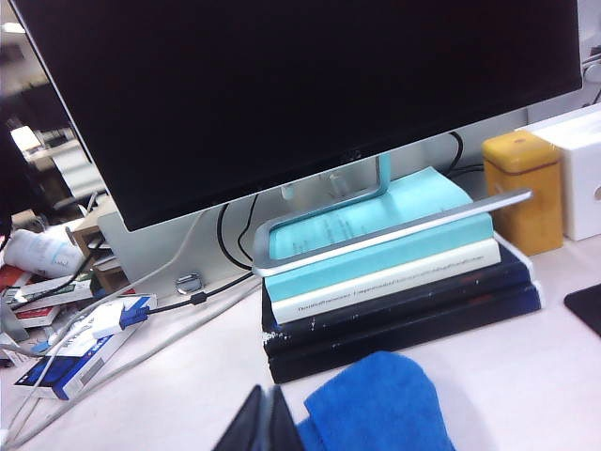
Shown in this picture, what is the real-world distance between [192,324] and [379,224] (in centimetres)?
30.7

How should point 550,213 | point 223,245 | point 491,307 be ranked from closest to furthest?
point 491,307 < point 550,213 < point 223,245

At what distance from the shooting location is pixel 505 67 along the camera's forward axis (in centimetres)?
45.9

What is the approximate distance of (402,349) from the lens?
0.456 metres

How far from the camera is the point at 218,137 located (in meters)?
0.458

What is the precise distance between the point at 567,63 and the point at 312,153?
0.960 feet

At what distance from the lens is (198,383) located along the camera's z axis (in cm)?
50.1

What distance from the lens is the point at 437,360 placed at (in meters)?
0.432

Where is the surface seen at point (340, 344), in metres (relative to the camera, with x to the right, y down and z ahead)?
(0.036, 0.127, 0.451)

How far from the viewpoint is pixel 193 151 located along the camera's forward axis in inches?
18.18

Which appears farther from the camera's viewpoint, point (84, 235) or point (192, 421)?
point (84, 235)

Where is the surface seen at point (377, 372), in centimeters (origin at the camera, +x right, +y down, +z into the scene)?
(6.7, 13.8, 39.7)

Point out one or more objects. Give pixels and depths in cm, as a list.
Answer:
- rag (377, 404): 36.8 cm
- yellow tin (531, 224): 51.7 cm

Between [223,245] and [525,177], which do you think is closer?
[525,177]

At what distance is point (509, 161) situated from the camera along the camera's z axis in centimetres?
49.2

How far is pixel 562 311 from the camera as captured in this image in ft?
1.451

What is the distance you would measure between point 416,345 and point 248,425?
0.407 metres

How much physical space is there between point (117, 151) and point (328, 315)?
285mm
